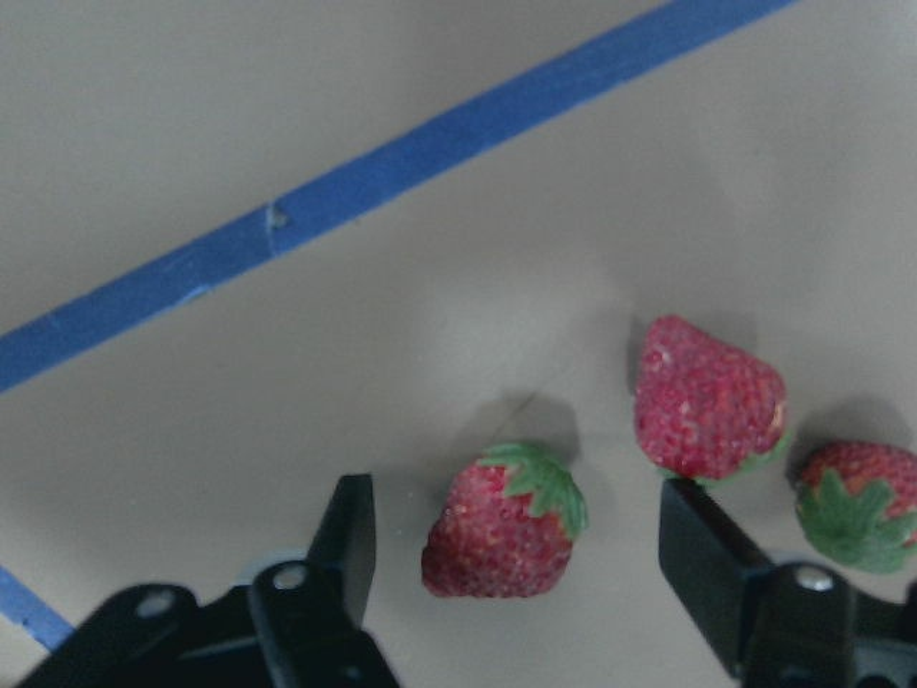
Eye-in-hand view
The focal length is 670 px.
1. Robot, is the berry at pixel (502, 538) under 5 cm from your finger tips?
yes
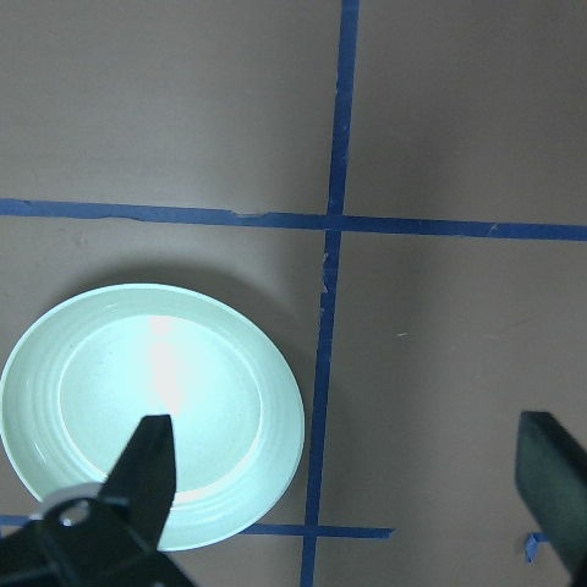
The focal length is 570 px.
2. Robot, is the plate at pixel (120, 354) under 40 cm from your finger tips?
yes
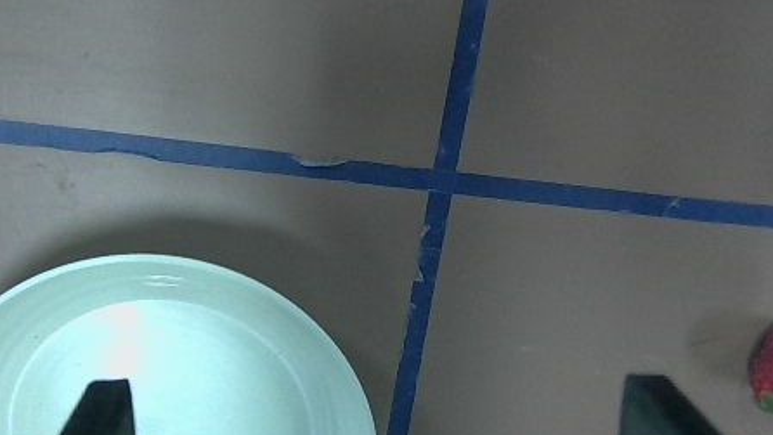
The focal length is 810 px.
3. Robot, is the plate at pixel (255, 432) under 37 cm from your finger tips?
yes
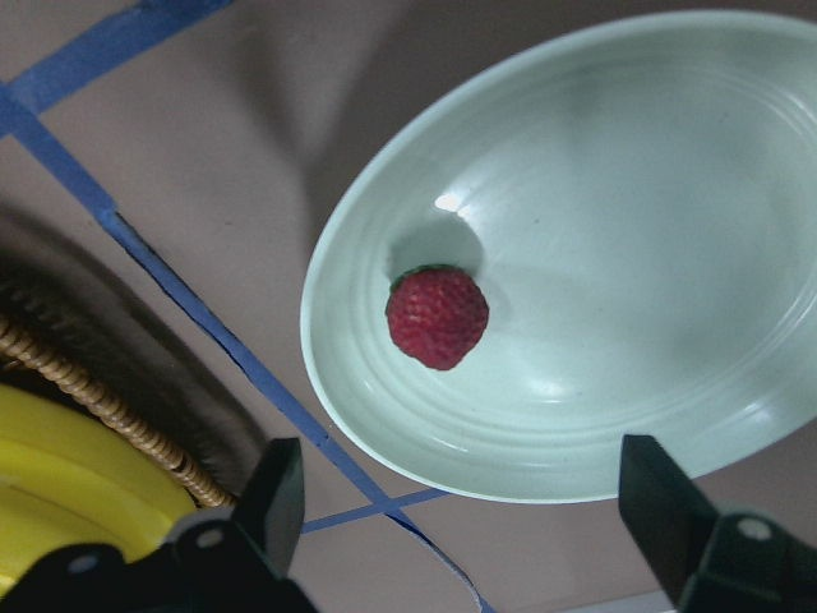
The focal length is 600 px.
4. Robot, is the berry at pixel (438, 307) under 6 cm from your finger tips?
yes
